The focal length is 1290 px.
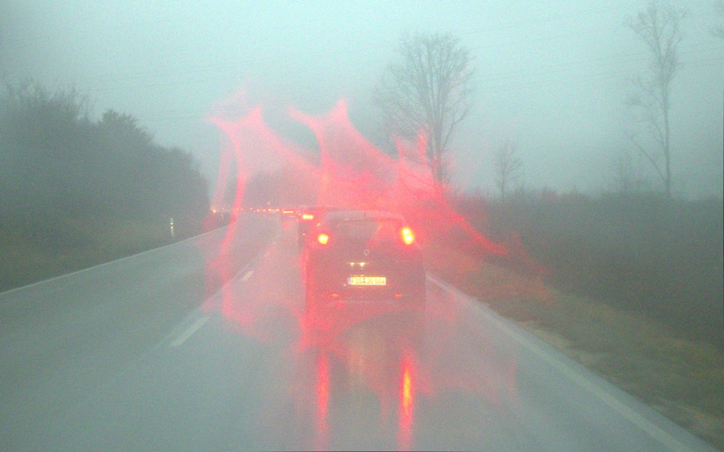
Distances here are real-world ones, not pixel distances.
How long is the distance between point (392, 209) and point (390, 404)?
2526mm

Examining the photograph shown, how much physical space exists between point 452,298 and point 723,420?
24.2ft

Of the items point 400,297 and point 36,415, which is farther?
point 400,297

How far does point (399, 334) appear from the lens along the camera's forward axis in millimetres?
16664

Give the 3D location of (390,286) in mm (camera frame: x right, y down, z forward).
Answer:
(401, 837, 16755)

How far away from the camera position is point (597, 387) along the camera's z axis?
36.1 feet

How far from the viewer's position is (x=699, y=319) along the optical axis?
22386 mm

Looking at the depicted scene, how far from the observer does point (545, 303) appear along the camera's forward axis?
1937cm

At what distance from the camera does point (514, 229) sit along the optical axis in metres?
47.5

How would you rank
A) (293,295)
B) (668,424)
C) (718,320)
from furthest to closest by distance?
(718,320) > (293,295) > (668,424)

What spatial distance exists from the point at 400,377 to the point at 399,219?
6.70 feet

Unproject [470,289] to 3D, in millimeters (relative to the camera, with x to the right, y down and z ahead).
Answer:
(1422, 870, 16600)

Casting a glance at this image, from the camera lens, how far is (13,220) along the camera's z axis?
129 feet

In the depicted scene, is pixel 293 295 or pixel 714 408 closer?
pixel 714 408

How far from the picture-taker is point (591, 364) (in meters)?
13.0

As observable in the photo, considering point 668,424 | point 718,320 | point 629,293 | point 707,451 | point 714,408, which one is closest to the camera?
point 707,451

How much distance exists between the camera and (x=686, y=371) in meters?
11.9

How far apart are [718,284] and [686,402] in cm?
1241

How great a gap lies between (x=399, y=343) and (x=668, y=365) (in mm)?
5356

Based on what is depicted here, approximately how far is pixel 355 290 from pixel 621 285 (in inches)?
630

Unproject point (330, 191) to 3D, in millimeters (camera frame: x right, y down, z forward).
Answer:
(-990, -1018, 43492)

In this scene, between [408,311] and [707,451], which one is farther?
[408,311]

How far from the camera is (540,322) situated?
672 inches
